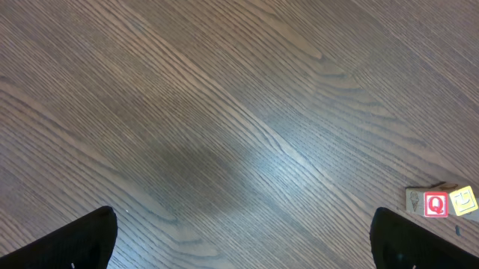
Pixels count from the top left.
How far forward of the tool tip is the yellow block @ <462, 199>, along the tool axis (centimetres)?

That'd be 15.9 cm.

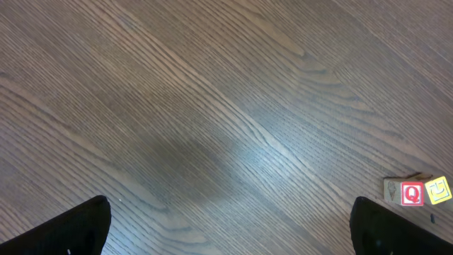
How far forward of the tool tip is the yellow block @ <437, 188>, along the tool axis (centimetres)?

That'd be 16.0 cm.

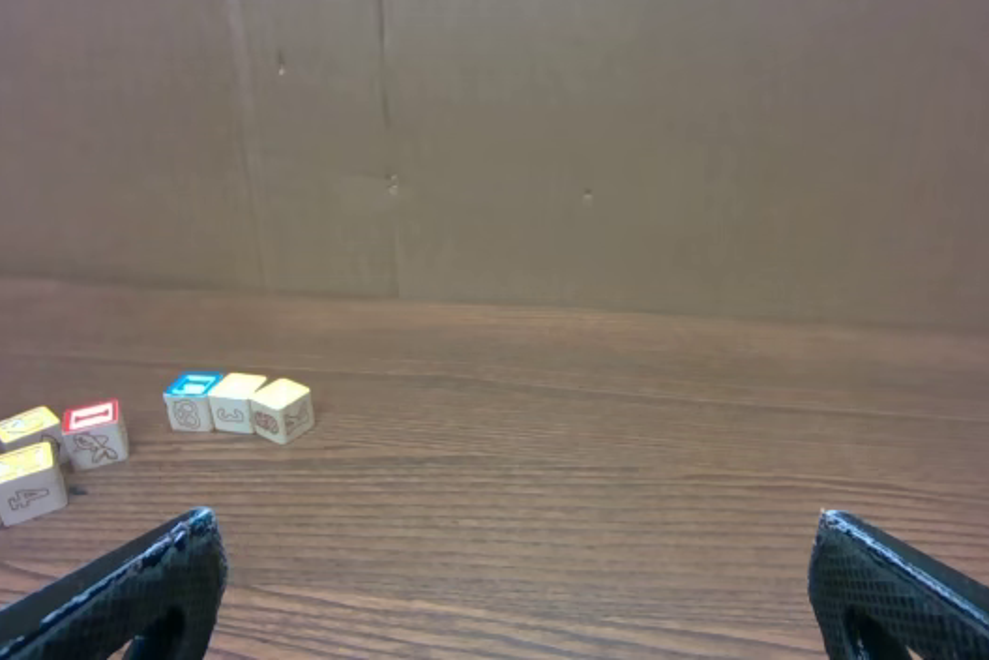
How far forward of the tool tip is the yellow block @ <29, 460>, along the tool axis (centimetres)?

That'd be 21.1 cm.

